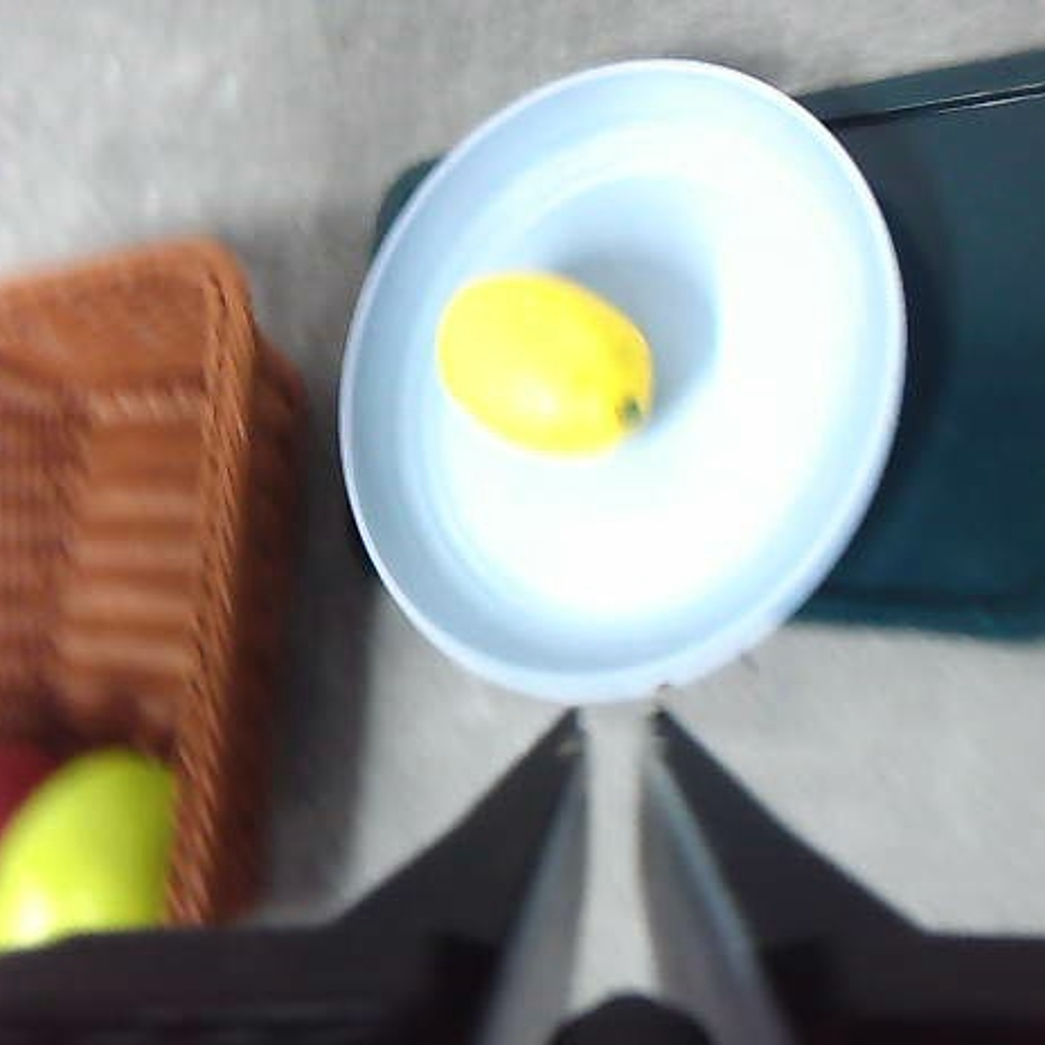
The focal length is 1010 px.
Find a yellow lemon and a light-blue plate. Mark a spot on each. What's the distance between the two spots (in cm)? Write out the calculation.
Yellow lemon: at (541, 363), depth ~ 28.4 cm
Light-blue plate: at (733, 453), depth ~ 30.9 cm
Offset in the image plane ~ 6.1 cm
Depth offset = 30.9 - 28.4 = 2.5 cm
Straight-line distance = sqrt(offset in the image plane**2 + depth offset**2) = sqrt(6.1**2 + 2.5**2) = 6.6 cm
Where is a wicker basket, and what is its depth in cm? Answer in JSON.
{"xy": [77, 496], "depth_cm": 46.0}
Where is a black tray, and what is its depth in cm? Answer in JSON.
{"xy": [1003, 338], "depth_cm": 27.8}
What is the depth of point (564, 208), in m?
0.337
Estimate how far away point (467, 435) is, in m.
0.354
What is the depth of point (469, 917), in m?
0.079
